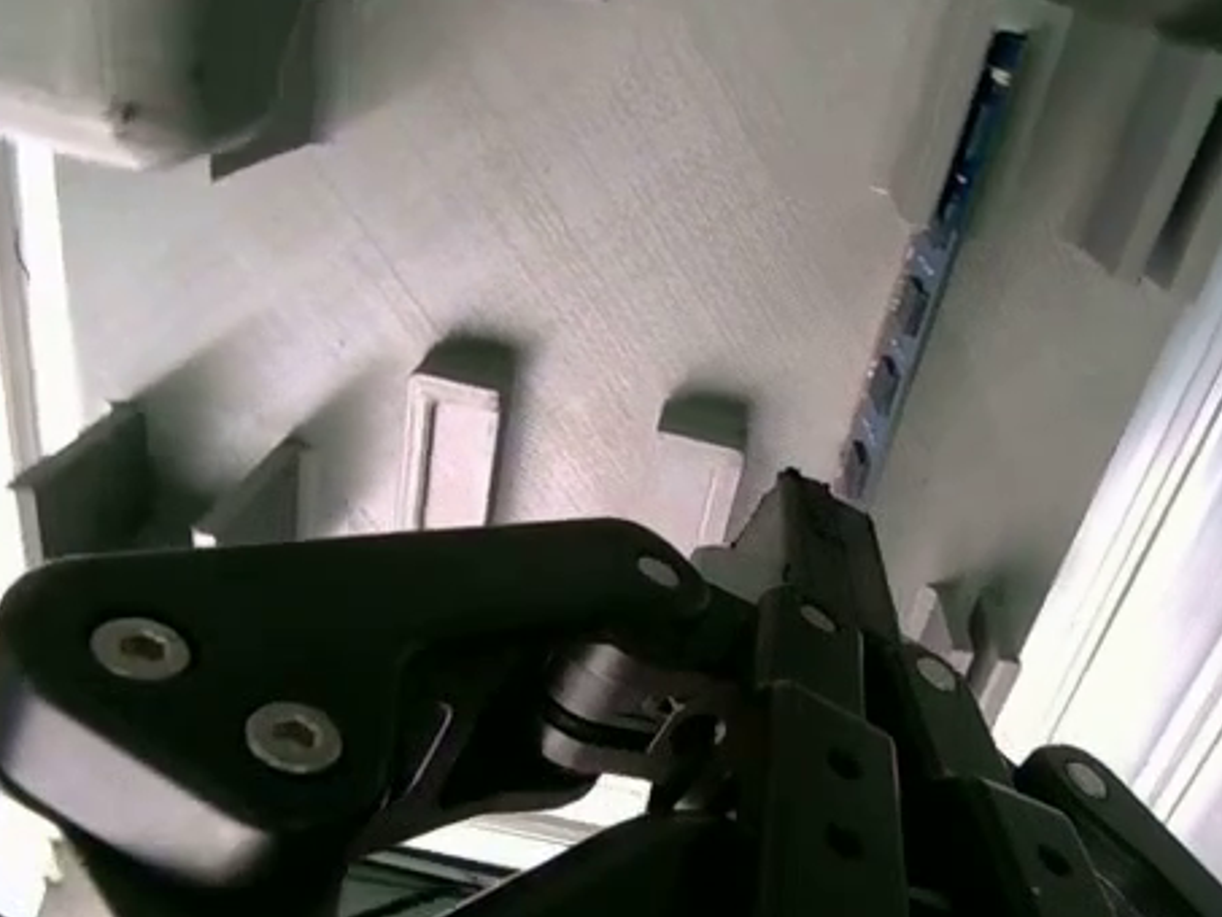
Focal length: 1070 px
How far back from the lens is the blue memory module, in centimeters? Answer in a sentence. The depth at the blue memory module is 17.6 cm.
